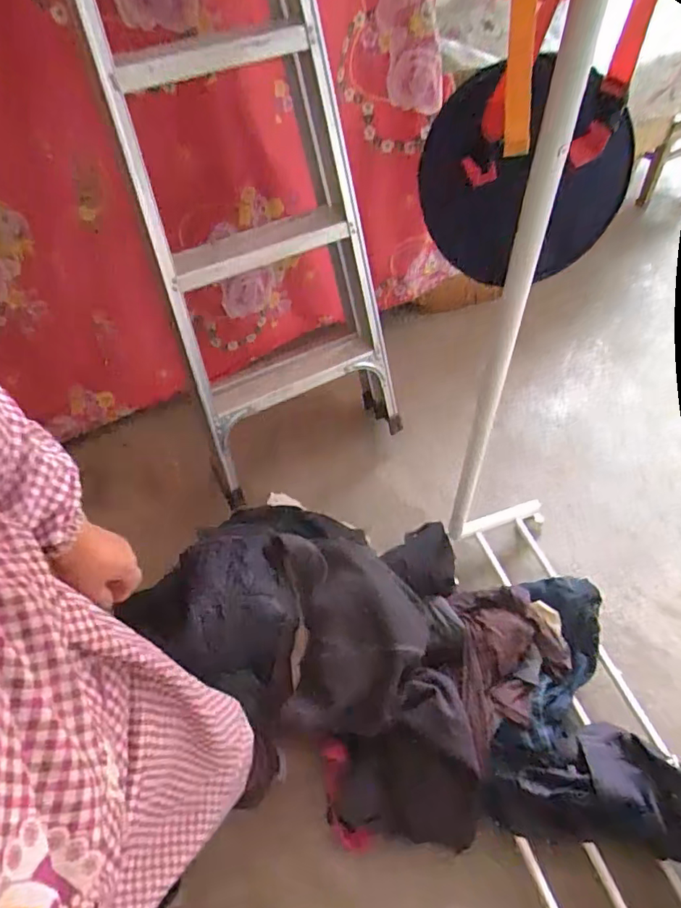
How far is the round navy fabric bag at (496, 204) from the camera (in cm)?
69.0
